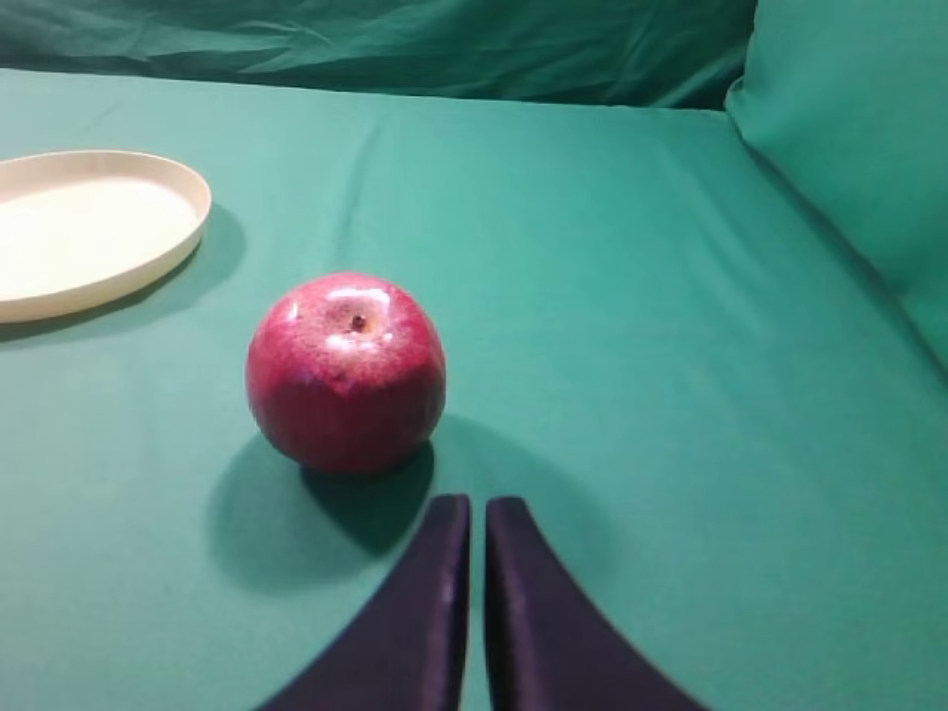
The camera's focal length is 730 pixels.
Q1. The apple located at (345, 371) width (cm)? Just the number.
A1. 7.6

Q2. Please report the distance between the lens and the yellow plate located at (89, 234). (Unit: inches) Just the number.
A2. 17.8

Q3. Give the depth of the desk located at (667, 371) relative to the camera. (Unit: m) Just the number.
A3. 0.373

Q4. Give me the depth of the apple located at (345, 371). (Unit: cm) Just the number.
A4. 26.4

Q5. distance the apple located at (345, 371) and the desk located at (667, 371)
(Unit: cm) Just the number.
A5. 18.2

